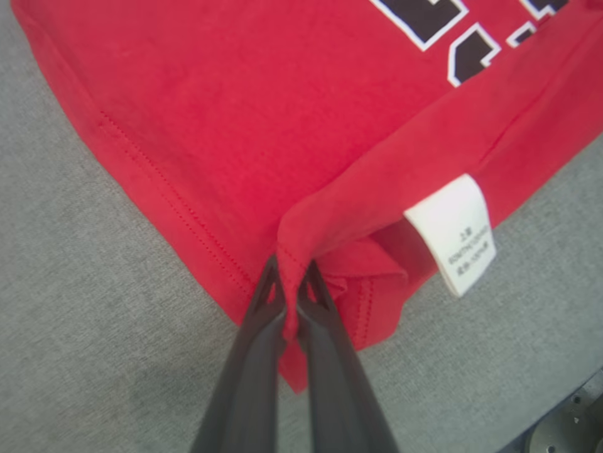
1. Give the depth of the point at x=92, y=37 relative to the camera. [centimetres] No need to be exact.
About 13 cm.
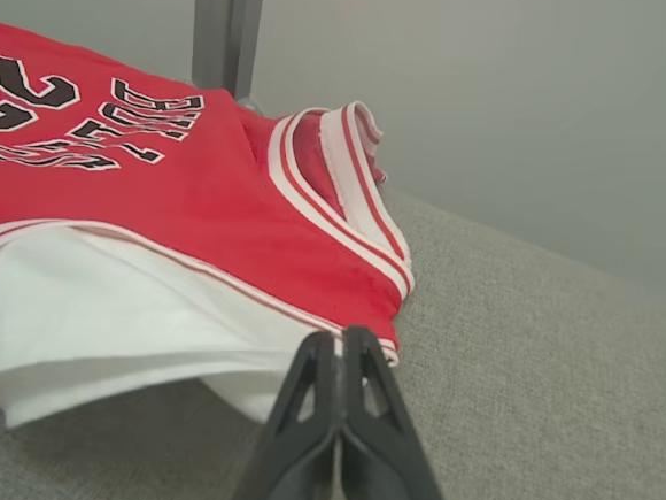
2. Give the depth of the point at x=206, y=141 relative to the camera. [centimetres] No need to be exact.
About 30 cm.
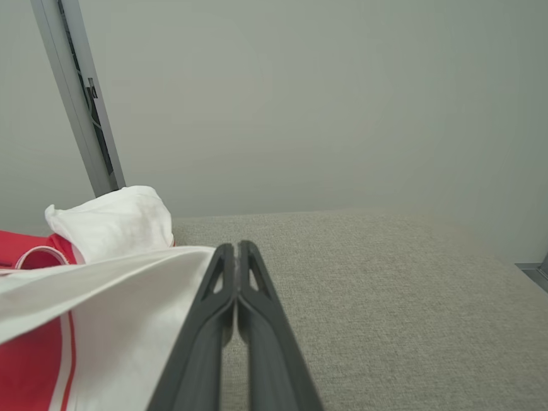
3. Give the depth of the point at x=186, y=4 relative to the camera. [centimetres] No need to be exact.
About 48 cm.
